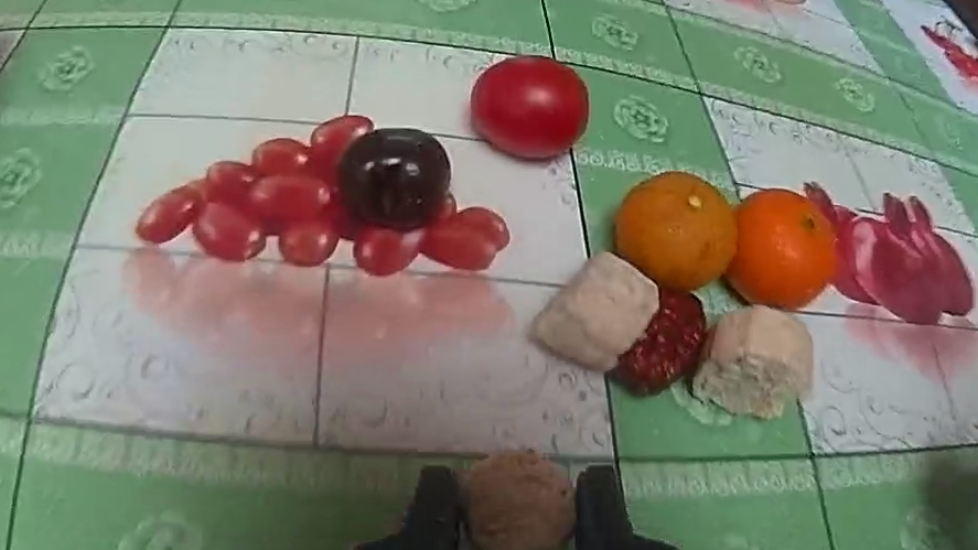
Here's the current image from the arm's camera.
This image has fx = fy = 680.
Of the red fruit at (663, 342) and the dark plum, how many sit further left in the photo than the dark plum: one or none?
Answer: none
If you flipped this picture across its horizontal axis, on which side of the dark plum would the red fruit at (663, 342) be: left or right?
Answer: right
